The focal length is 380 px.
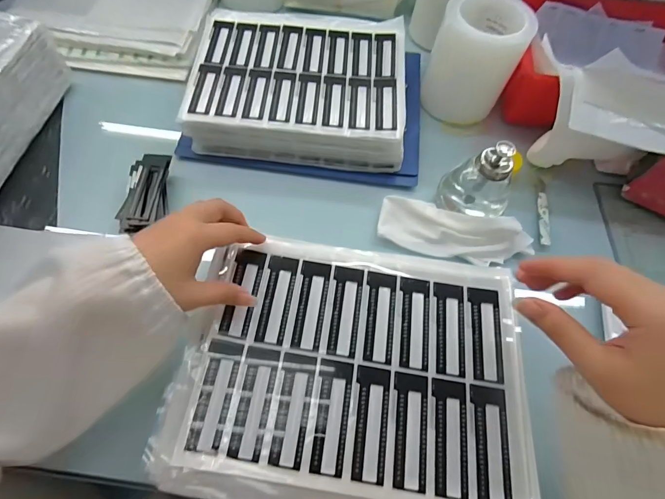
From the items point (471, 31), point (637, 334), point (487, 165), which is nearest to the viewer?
point (637, 334)

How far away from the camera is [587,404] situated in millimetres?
268

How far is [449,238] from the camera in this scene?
1.459 ft

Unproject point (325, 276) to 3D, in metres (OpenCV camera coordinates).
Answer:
(-0.007, 0.026, 0.369)

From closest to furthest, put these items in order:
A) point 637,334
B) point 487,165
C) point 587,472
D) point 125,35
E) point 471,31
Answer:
point 637,334, point 587,472, point 487,165, point 471,31, point 125,35

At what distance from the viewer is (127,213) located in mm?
410

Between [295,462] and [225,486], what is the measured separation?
55 mm

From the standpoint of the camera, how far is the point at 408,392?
32.7 centimetres

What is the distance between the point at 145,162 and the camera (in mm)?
435

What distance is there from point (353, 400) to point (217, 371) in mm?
116

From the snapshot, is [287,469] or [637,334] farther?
[287,469]

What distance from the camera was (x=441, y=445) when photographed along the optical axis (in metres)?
0.311

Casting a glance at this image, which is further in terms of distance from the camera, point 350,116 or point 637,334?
point 350,116

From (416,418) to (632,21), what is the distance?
26.41 inches

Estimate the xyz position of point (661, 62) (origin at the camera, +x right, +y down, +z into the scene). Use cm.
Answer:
(51.4, -29.3, 61.5)

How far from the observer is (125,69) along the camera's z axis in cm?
53.9

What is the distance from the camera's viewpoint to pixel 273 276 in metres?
0.364

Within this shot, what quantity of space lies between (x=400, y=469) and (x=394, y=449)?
1.4 cm

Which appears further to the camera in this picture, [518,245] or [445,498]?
[518,245]

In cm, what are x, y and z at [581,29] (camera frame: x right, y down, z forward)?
(37.1, -32.9, 58.2)

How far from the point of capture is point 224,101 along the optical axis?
0.458 metres

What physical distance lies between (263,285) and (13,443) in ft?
0.677

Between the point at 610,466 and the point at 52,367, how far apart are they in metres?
0.365
